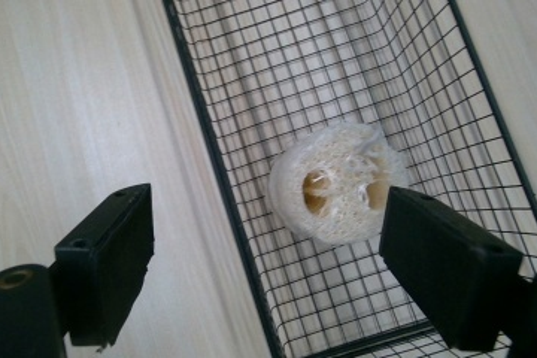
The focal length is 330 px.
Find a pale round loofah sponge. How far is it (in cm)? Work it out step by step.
Pixel: (334, 173)
Endpoints: (290, 227), (388, 145)
Apparent span = sqrt((388 - 290)**2 + (227 - 145)**2) = 128 px
Actual span ~ 6.4 cm
Distance from the camera = focal length * actual span / apparent span = 330 * 6.4 / 128 = 16.5 cm
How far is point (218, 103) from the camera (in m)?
0.251
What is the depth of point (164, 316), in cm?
24.0
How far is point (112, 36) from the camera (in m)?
0.261
